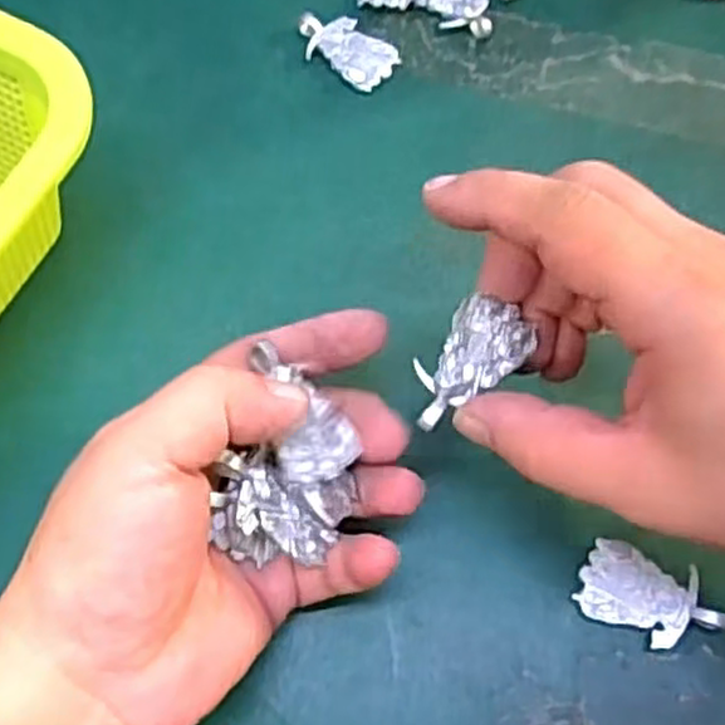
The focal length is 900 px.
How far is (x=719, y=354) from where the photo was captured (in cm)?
20.2

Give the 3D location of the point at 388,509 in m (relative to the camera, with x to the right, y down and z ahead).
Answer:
(0.007, 0.041, 0.253)

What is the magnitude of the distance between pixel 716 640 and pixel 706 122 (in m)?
0.195

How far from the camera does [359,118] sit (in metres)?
0.350

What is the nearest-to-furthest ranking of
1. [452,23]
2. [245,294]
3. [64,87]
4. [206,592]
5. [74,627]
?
[74,627] → [206,592] → [64,87] → [245,294] → [452,23]

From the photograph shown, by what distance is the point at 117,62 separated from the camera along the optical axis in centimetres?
36.0

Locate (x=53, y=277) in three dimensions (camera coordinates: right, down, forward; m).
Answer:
(-0.111, -0.031, 0.321)

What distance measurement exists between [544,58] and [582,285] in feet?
0.611

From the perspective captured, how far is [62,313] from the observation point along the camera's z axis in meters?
0.317

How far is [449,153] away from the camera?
34.4 cm

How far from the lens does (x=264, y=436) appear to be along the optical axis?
22.9 centimetres

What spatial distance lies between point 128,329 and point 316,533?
4.28 inches

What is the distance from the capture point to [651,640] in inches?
10.73

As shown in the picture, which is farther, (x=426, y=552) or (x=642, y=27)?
(x=642, y=27)

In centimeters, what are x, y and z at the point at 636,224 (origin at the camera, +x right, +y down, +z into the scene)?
(6.5, -3.3, 21.1)

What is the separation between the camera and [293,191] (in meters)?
0.338

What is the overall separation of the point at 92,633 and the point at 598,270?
144 millimetres

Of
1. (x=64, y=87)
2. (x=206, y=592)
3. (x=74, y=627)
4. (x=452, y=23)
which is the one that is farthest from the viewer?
(x=452, y=23)

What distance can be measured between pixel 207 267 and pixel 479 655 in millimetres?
162

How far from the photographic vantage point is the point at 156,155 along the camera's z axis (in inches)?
13.48

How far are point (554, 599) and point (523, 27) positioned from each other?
23.1 cm

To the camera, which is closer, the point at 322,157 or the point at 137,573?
the point at 137,573

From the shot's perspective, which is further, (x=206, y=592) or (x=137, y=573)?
(x=206, y=592)
